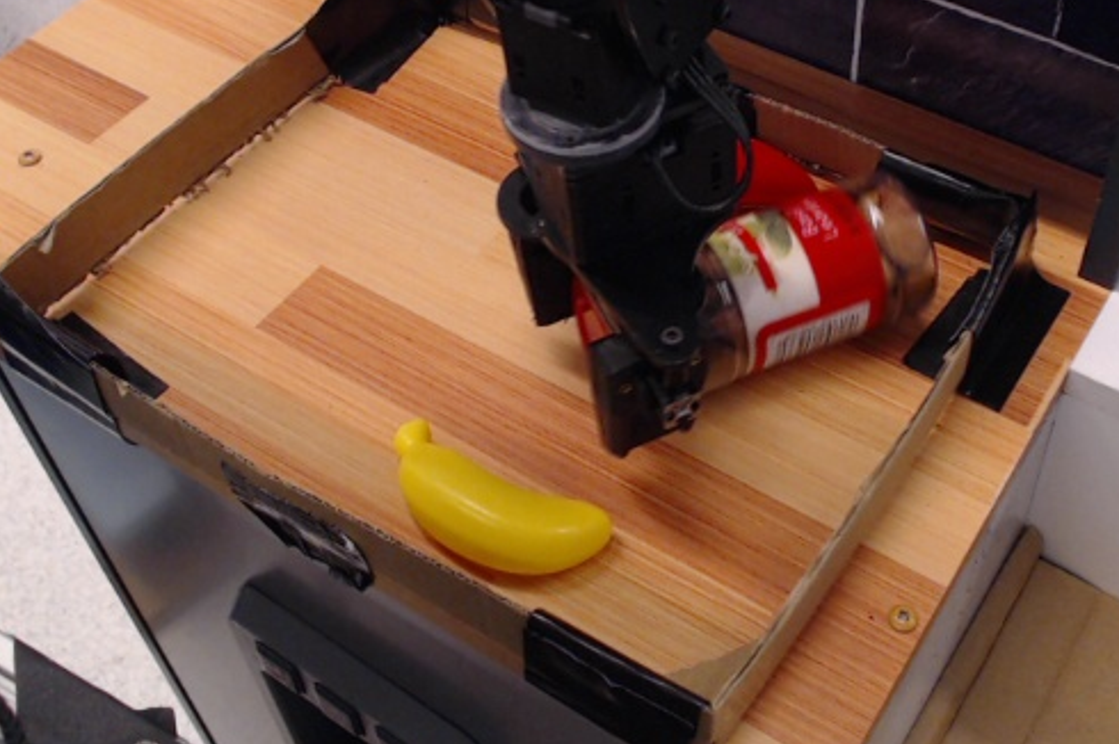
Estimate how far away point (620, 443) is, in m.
0.381
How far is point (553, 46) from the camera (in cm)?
30.3
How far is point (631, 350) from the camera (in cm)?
35.1
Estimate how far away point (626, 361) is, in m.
0.349
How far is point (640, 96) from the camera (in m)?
0.323
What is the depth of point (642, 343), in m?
0.336
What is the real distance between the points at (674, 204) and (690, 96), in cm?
3.3
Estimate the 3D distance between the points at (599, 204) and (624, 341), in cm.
3.9
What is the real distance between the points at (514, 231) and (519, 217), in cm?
1.3
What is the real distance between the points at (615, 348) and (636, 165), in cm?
5.0
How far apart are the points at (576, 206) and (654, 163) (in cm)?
2.1
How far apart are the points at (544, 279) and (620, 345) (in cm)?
6.3
